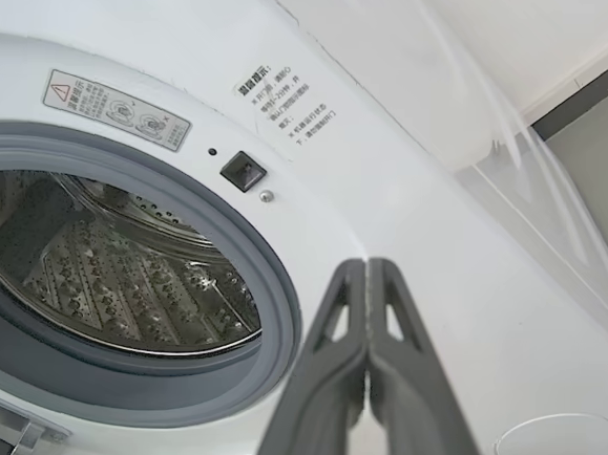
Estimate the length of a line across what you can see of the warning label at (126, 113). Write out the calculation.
Physical size: about 8.2 cm
Edges: (47, 85), (185, 134)
Size in pixels = sqrt((185 - 47)^2 + (134 - 85)^2) = 146 px
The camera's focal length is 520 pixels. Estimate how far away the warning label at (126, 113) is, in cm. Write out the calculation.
Depth = focal length * physical size / size in pixels = 520 * 8.2 / 146 = 29.2 cm
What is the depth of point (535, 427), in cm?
48.0
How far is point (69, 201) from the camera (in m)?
0.764
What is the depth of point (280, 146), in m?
0.294
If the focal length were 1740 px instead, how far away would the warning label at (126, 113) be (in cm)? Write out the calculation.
Depth = focal length * physical size / size in pixels = 1740 * 8.2 / 146 = 97.7 cm
